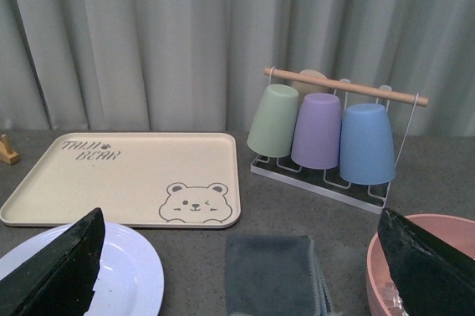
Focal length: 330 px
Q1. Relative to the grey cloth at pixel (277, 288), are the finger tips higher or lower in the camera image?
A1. Higher

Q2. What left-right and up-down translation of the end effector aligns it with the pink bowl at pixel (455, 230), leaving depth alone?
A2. 10.8 inches right, 8.1 inches down

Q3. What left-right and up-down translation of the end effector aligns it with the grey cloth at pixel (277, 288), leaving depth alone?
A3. 3.0 inches right, 11.2 inches down

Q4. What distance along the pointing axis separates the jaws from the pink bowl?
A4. About 7.9 inches

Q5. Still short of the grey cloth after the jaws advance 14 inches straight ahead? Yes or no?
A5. No

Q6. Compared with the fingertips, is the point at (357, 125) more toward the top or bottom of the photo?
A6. Top

